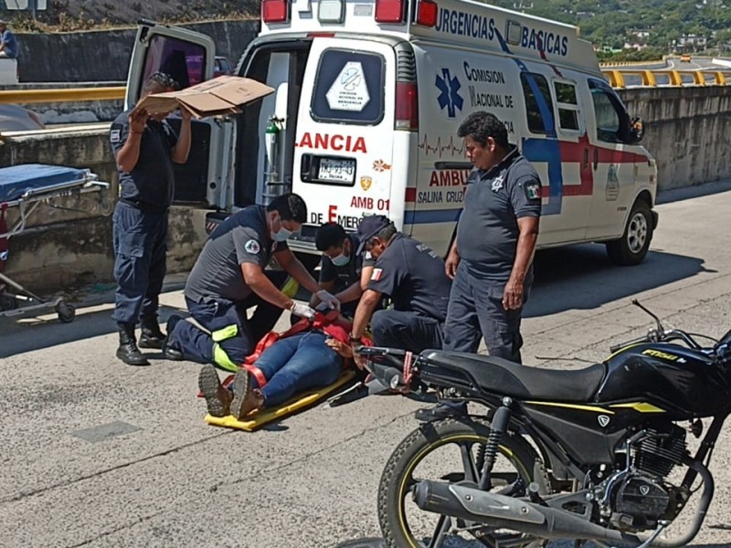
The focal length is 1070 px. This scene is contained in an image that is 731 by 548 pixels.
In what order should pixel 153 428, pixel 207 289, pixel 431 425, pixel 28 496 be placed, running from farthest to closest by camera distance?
pixel 207 289
pixel 153 428
pixel 28 496
pixel 431 425

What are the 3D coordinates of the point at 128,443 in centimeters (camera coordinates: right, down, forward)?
(-123, 88, 554)

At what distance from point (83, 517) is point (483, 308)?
7.53 feet

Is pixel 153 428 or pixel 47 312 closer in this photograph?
pixel 153 428

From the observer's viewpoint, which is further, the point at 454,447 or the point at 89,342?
the point at 89,342

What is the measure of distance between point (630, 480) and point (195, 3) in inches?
1658

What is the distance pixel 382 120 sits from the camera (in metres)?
8.08

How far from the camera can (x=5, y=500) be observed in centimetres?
476

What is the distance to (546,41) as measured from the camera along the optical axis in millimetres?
10109

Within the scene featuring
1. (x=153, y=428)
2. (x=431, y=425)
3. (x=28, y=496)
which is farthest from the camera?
(x=153, y=428)

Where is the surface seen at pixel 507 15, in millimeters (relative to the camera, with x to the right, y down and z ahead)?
(1259, -2287, 9477)

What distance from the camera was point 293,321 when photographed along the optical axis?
6895 mm

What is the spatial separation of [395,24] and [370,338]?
107 inches

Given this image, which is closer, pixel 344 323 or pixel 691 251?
pixel 344 323

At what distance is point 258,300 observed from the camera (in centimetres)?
703

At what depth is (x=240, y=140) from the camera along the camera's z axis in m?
8.80

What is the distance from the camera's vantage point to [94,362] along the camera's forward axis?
700 cm

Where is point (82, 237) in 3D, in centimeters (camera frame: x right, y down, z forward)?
(-235, -31, 889)

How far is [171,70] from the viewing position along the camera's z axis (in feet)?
26.5

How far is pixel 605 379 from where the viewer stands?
13.0 ft

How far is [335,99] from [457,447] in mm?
4828

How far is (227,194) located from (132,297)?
1990 mm

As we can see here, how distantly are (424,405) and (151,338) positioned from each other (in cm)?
208
